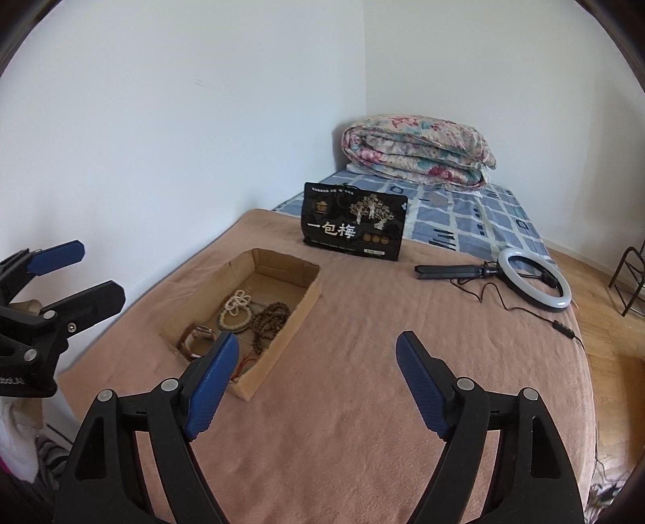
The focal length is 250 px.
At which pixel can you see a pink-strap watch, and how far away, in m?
(198, 337), 0.357 m

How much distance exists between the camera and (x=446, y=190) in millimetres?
989

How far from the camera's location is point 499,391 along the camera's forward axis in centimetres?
26.5

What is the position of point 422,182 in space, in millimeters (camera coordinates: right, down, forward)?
(489, -397, 1038)

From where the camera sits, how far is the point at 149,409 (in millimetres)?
58

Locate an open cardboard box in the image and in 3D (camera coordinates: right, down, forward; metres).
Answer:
(300,312), at (-0.025, 0.070, 0.380)

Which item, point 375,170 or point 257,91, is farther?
point 375,170

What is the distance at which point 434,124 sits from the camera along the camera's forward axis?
34.35 inches

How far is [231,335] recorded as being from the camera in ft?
0.352

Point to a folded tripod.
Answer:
(532, 278)

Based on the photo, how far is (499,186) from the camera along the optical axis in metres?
1.172

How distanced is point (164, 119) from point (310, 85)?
65.3 cm

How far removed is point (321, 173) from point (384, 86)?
0.805 metres

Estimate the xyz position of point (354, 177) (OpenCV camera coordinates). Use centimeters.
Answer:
(17.3, -42.8, 110.9)

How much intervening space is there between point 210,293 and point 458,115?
1.554 metres

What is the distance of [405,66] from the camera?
106.0cm

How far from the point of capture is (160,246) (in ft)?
1.610

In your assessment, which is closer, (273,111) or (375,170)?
(273,111)

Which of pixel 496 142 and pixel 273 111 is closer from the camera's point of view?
pixel 273 111

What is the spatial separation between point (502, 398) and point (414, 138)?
1115mm

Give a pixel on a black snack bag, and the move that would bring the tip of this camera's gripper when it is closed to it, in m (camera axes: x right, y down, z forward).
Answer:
(355, 226), offset (0.082, -0.127, 0.405)

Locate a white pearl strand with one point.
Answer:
(238, 300)
